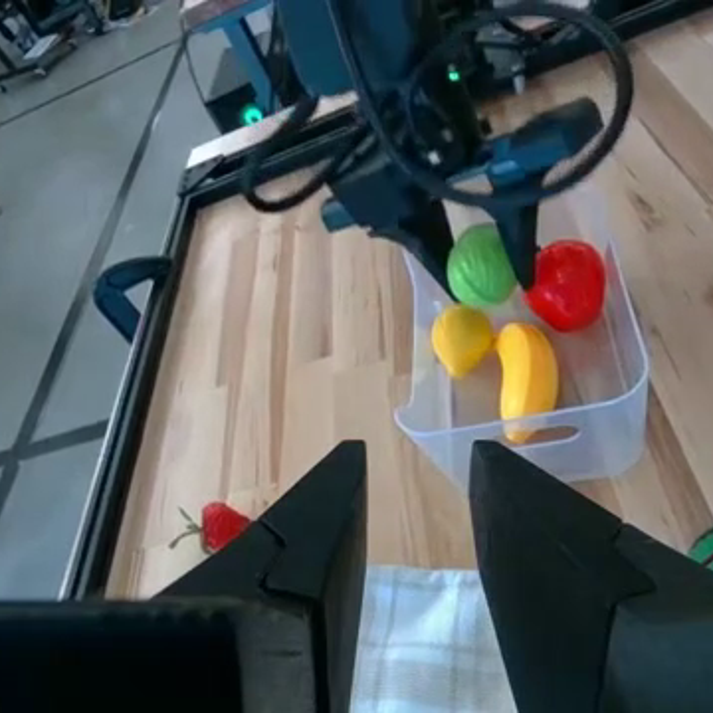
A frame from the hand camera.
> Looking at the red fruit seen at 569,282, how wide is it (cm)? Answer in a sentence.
The real-world width of the red fruit seen at 569,282 is close to 5.0 cm.
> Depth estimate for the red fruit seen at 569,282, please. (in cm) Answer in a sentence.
The red fruit seen at 569,282 is at a depth of 42.5 cm.
